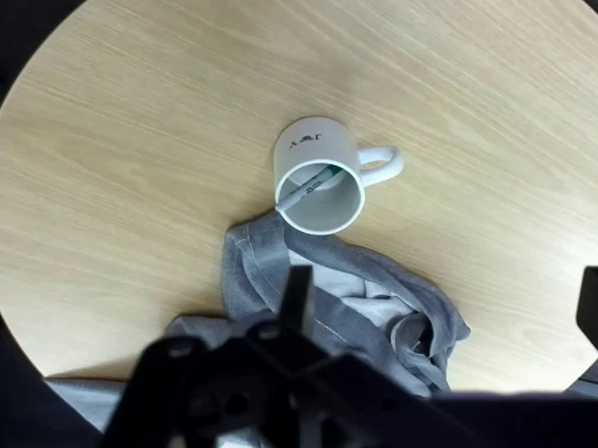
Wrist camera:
what is distance of the marker @ (309, 188) to the camera
Reply in plain English.
Answer:
The camera is separated from the marker @ (309, 188) by 0.513 m.
how far apart the marker @ (309, 188) and point (465, 211)
Reply in plain English.
Answer:
A string stretched from the marker @ (309, 188) to point (465, 211) would measure 0.233 m.
How far does the camera sit from the white mug @ (324, 151)? Reply in plain English.
Answer:
The camera depth at the white mug @ (324, 151) is 0.487 m.
